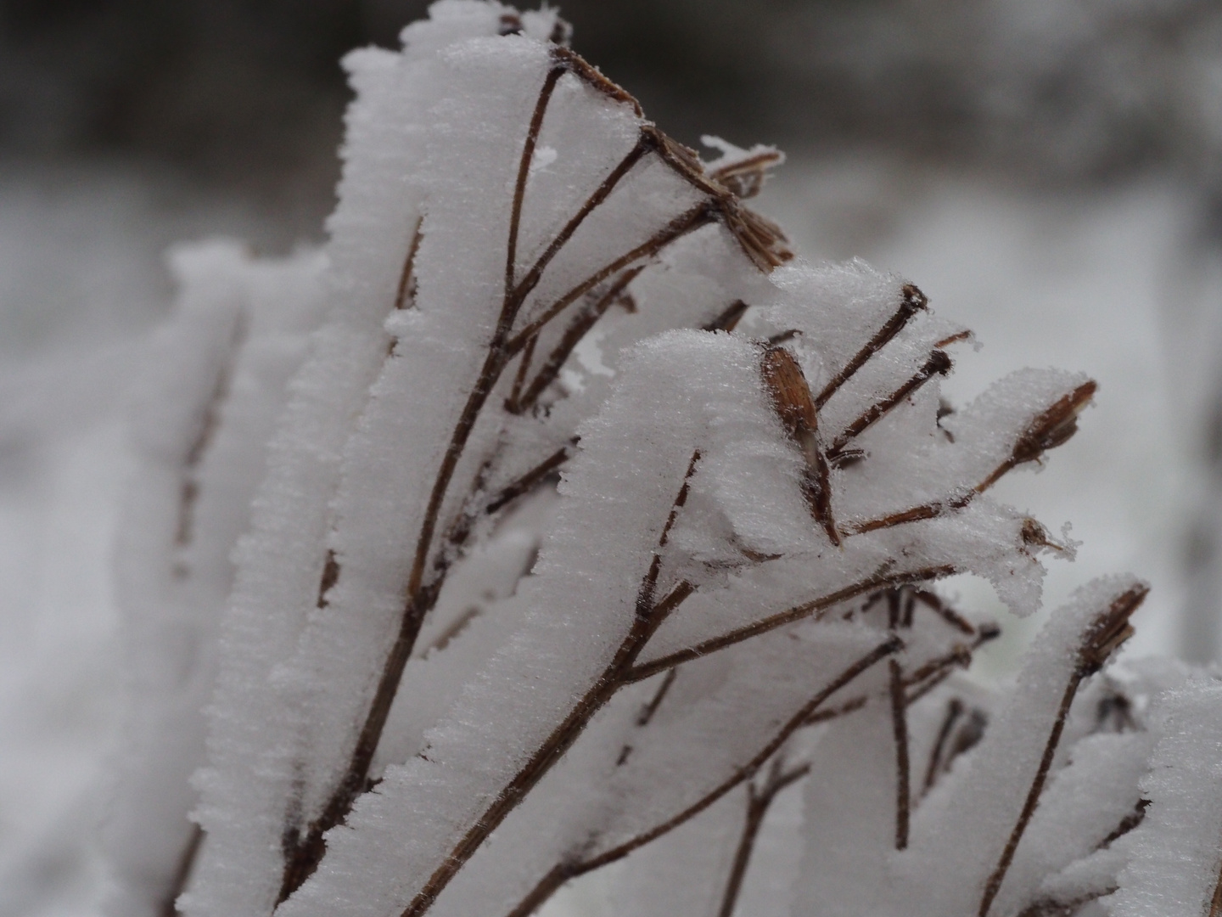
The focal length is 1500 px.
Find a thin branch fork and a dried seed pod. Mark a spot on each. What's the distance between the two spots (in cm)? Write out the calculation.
Thin branch fork: at (467, 421), depth ≈ 14.3 cm
Dried seed pod: at (802, 430), depth ≈ 11.6 cm
Gap in the image plane ≈ 2.9 cm
Depth gap = 14.3 - 11.6 = 2.7 cm
Distance = √(gap in the image plane² + depth gap²) = √(2.9² + 2.7²) = 4.0 cm
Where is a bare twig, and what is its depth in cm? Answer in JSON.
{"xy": [783, 620], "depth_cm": 13.0}
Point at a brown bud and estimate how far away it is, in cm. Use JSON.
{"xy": [788, 392], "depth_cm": 11.7}
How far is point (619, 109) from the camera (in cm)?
13.8
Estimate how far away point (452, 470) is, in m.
0.145
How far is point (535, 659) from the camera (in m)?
0.130
